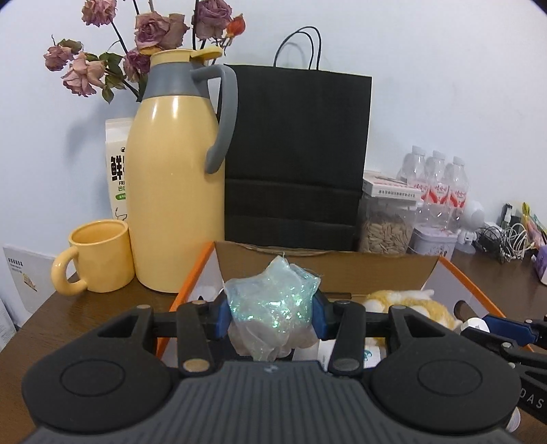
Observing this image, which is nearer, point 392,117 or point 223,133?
point 223,133

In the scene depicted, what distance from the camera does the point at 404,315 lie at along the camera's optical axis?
8.7cm

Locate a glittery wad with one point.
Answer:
[274, 304]

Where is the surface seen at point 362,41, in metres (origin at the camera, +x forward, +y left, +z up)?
(0.419, -0.195, 0.405)

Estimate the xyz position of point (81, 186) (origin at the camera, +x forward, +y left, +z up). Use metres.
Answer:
(0.532, 0.506, 0.110)

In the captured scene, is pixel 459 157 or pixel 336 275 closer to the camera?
pixel 336 275

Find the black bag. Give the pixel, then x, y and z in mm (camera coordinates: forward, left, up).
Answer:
(296, 154), at (410, -40, 122)

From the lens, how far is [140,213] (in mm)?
285

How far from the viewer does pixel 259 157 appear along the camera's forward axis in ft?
1.361

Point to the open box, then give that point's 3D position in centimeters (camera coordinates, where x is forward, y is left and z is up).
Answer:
(342, 270), at (32.7, -9.3, -5.6)

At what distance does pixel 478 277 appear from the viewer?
0.396m

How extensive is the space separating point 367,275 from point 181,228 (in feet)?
0.825

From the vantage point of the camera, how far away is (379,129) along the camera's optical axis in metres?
0.493

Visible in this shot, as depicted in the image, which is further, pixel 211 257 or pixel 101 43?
pixel 101 43

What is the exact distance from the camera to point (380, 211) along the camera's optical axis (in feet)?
1.397

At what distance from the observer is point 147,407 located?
0.132 feet

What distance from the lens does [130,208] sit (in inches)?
11.55

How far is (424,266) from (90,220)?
29.94 inches

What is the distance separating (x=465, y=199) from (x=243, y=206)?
1.708 ft

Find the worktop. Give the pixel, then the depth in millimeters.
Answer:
(85,318), 241 millimeters

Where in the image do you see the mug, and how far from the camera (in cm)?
[97, 254], 27.4 cm

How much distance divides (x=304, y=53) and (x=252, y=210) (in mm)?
346
